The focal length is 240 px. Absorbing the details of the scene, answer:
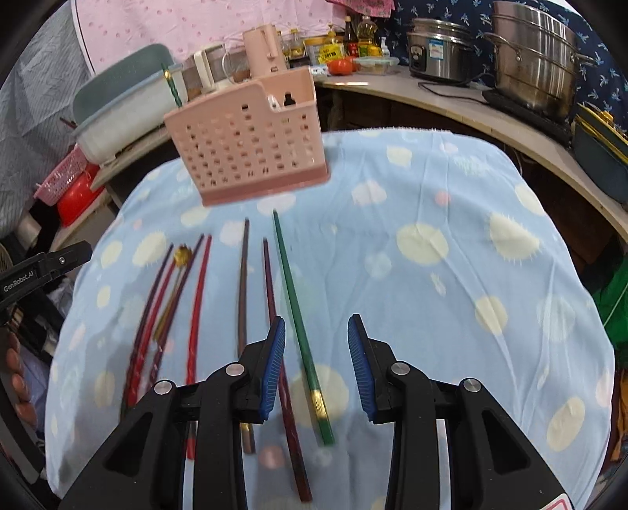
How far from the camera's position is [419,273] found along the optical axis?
0.197m

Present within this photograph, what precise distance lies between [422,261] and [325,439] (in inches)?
6.52

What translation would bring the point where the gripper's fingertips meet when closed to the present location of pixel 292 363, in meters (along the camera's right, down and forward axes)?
(-0.019, 0.038, 0.043)

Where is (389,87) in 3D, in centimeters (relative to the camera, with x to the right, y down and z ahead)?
(21.4, -51.1, 54.5)

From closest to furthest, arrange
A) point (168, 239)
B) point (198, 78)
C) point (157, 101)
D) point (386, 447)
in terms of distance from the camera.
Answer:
point (386, 447)
point (168, 239)
point (157, 101)
point (198, 78)

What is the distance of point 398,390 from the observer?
6.9 centimetres

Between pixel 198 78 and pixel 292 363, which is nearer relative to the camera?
pixel 292 363

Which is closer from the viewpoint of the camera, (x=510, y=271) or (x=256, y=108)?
(x=510, y=271)

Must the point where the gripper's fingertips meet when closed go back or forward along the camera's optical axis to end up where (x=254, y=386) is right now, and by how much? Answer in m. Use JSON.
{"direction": "back", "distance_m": 0.057}

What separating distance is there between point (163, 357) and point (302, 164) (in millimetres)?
263

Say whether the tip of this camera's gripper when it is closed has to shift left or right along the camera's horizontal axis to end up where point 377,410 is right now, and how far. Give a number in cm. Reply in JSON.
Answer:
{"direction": "right", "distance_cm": 1.7}

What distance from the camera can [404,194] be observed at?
261 mm

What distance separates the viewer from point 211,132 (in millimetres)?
236

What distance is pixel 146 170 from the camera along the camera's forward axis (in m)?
0.564

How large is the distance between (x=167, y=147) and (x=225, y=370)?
74.1 cm

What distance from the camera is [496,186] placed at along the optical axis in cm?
22.8

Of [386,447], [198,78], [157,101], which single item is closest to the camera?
[386,447]

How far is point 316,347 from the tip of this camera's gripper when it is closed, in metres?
0.055

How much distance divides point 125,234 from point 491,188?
0.548 m

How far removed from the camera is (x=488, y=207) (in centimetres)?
21.6

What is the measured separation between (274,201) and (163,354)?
217 mm

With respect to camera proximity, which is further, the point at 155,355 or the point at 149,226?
the point at 149,226

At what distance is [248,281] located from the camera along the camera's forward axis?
225 mm

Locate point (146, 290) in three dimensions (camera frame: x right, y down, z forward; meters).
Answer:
(-0.203, 0.032, 0.241)

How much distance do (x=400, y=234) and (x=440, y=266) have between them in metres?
0.051

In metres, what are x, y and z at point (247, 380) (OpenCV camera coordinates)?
(-0.023, 0.039, 0.074)

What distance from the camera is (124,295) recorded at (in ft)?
0.789
